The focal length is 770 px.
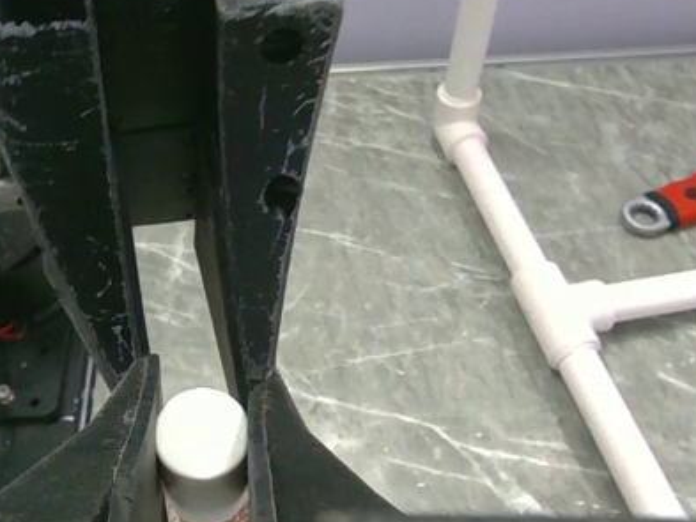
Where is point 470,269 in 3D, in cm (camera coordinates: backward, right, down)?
(-56.7, 8.4, 0.7)

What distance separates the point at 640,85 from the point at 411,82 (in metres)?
0.193

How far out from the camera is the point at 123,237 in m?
0.148

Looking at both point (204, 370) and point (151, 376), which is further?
point (204, 370)

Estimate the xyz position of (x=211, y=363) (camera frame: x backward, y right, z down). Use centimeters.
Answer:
(-50.8, -9.3, 6.9)

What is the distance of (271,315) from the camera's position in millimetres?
162

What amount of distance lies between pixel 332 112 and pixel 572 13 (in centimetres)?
25.4

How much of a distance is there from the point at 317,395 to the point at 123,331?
349 millimetres

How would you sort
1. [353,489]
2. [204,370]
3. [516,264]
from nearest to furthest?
[353,489] < [204,370] < [516,264]

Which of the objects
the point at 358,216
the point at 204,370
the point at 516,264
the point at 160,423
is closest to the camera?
the point at 160,423

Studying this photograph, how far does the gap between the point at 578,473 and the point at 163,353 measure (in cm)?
27.0

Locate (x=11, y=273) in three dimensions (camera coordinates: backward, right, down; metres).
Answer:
(-0.461, -0.213, 0.008)

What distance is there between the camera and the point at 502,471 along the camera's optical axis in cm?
47.1

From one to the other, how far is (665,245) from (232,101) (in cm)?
51.6

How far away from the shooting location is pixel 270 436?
10.2cm

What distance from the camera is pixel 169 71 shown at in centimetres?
14.1

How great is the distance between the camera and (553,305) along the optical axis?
512mm

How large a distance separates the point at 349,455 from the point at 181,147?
34.6 cm

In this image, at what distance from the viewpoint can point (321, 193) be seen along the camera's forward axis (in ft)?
1.996

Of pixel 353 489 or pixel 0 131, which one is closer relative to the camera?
pixel 353 489

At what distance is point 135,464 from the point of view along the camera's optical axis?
0.093 meters

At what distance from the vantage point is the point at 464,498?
460 mm

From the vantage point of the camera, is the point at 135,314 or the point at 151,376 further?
the point at 135,314
